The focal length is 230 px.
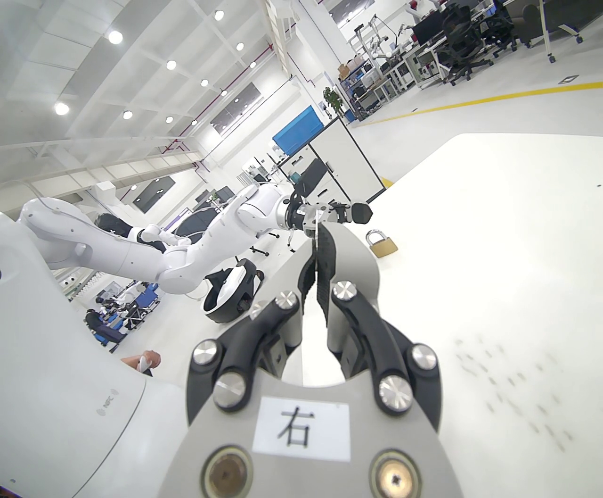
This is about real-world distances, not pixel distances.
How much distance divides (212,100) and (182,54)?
1.884m

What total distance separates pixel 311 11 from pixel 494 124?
442.5 cm

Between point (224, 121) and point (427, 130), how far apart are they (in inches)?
191.67

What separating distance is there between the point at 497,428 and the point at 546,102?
8.034 feet

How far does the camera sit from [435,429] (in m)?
0.053

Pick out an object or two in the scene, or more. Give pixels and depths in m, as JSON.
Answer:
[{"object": "distant padlock", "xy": [383, 243], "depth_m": 0.431}]

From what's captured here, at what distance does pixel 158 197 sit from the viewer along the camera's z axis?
5.466 m

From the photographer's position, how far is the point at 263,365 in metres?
0.073

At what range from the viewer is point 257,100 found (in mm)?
5636

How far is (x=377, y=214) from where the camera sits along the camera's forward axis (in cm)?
58.4

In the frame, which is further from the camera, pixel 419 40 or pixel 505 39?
pixel 419 40

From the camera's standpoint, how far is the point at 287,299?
0.284 feet

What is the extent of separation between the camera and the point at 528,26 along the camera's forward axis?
2.390m

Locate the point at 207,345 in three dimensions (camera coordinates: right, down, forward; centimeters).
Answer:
(-3.3, 3.6, 7.1)

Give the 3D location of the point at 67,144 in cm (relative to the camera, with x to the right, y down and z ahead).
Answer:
(-382.3, -142.4, 323.5)

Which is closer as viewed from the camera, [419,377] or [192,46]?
[419,377]

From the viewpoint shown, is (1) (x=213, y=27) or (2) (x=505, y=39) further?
(1) (x=213, y=27)

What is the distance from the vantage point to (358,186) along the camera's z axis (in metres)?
2.026
